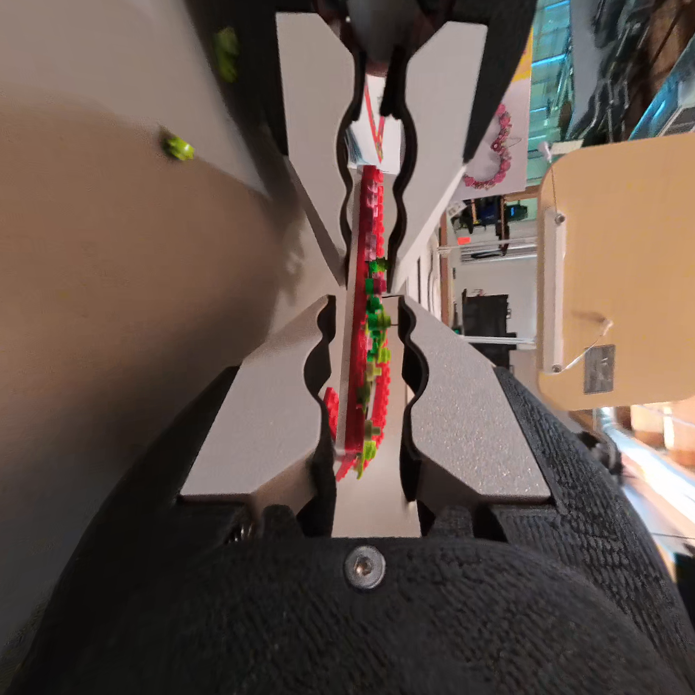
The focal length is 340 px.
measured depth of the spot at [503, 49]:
4.0 inches.
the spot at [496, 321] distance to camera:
106.4 inches.
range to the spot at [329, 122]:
4.7 inches.
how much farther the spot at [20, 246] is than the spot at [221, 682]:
1.2 inches.
